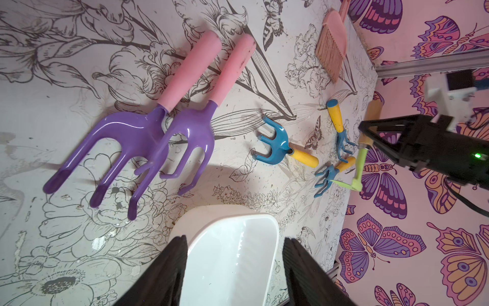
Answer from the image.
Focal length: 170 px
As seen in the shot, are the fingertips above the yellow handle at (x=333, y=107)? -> No.
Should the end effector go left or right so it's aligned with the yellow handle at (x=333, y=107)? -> Hmm, right.
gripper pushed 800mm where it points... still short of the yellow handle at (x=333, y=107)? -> no
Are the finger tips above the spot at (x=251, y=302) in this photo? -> Yes.
